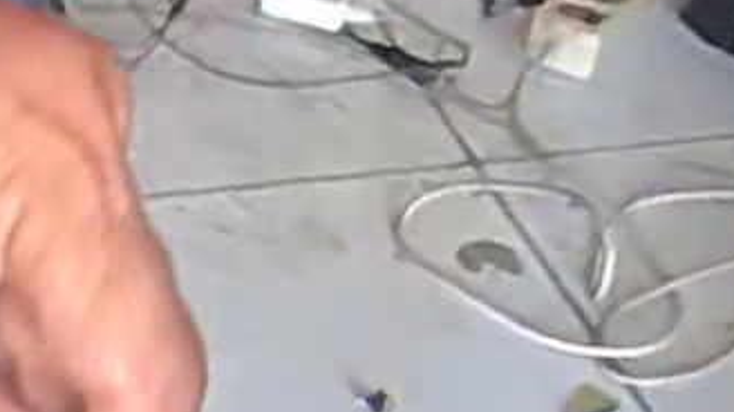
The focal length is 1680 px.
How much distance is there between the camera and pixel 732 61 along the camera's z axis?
1.244 metres

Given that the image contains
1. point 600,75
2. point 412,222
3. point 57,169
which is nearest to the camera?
point 57,169

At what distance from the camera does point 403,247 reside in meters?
1.046

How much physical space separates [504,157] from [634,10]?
0.185 meters

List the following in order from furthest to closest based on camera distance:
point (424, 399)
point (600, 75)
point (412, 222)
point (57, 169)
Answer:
1. point (600, 75)
2. point (412, 222)
3. point (424, 399)
4. point (57, 169)

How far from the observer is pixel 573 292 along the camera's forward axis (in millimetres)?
1018

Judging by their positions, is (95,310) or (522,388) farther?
(522,388)

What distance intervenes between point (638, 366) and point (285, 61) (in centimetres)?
36.1

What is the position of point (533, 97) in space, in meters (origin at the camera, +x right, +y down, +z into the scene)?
(0.114, -0.074, 1.185)

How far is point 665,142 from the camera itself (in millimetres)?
1172

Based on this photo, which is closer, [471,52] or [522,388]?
[522,388]

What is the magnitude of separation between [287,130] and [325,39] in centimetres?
10.0

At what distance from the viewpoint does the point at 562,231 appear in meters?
1.049

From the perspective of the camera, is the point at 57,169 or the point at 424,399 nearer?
the point at 57,169

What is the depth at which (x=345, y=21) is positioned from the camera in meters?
1.217

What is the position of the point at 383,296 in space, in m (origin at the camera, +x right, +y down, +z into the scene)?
(0.010, 0.054, 1.001)

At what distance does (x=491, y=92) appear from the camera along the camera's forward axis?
1184 mm

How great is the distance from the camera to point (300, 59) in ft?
3.930

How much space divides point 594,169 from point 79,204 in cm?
94.6

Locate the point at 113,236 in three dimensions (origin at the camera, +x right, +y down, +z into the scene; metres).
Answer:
(-0.032, 0.004, 0.207)

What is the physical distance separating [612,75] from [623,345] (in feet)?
0.894

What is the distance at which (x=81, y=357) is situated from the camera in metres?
0.211
